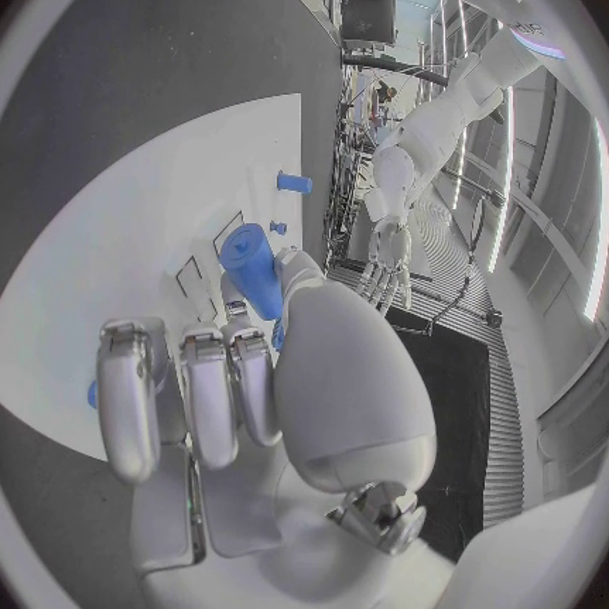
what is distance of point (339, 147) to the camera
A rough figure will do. 56 centimetres
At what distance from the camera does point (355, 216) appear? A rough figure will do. 107 centimetres
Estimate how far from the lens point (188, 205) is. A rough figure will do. 11 centimetres
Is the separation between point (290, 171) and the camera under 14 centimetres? No
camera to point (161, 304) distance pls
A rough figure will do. 11 centimetres
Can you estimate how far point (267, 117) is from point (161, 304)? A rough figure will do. 19 centimetres
